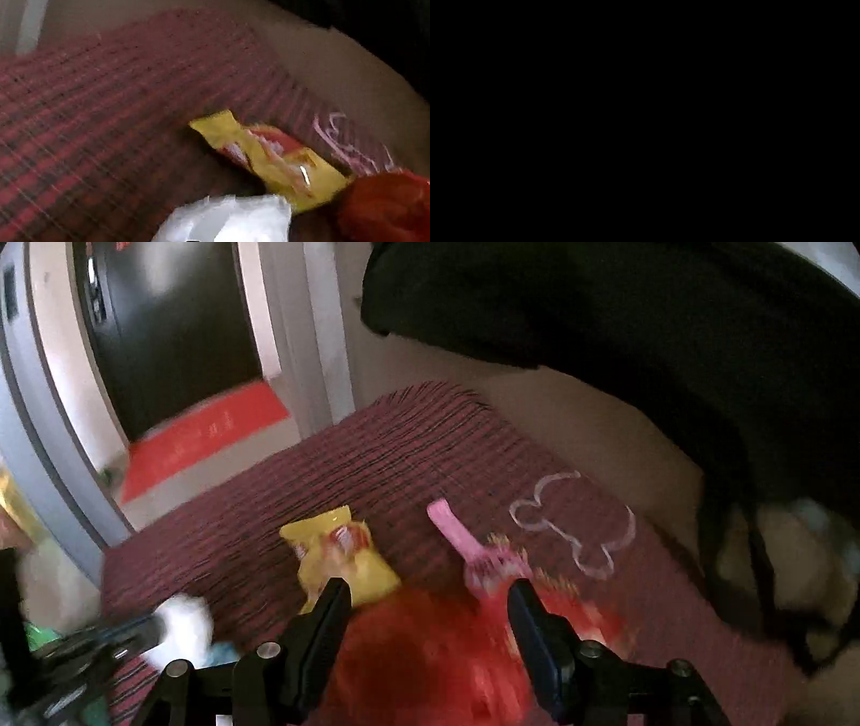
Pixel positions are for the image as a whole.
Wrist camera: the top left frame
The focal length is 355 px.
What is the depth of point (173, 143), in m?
0.251
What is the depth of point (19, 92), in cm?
21.4
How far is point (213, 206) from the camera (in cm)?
13.6
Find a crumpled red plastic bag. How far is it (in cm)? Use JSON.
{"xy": [402, 219], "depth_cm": 20.1}
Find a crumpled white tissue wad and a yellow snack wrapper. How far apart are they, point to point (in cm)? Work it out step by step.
Crumpled white tissue wad: at (247, 225), depth ~ 13.4 cm
Yellow snack wrapper: at (270, 162), depth ~ 24.8 cm
Offset across the image ~ 3.6 cm
Depth offset = 24.8 - 13.4 = 11.4 cm
Total distance = sqrt(offset across the image**2 + depth offset**2) = sqrt(3.6**2 + 11.4**2) = 12.0 cm
